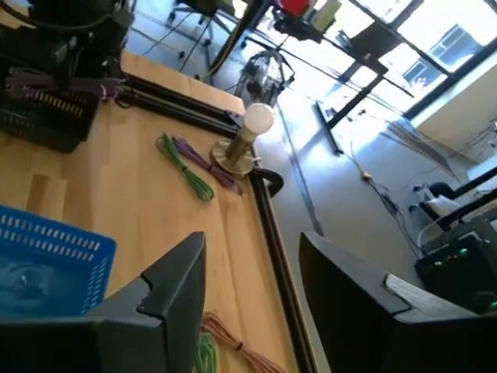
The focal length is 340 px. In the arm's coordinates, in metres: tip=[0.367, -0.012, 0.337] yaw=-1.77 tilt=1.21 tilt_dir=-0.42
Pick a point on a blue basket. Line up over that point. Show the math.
Blue basket: pixel (25, 265)
Where the gripper would land: below the picture
Error right in the picture ≈ -0.092 m
Error up in the picture ≈ 0.152 m
Picture right, in the arm's axes = (cos(yaw), sin(yaw)) = (cos(-1.77), sin(-1.77)) = (-0.198, -0.980)
Picture up, in the arm's axes = (-sin(yaw), cos(yaw)) = (0.980, -0.198)
Move = error right × picture right + error up × picture up = -0.092 × (-0.198, -0.980) + 0.152 × (0.980, -0.198) = (0.167, 0.060) m
Target = tip + move = (0.367, -0.012) + (0.167, 0.060) = (0.534, 0.048) m
Length of the move = √(0.167² + 0.060²) = 0.177 m
Lined up to begin with (within 0.02 m)? 0.177 ≥ 0.02, so no
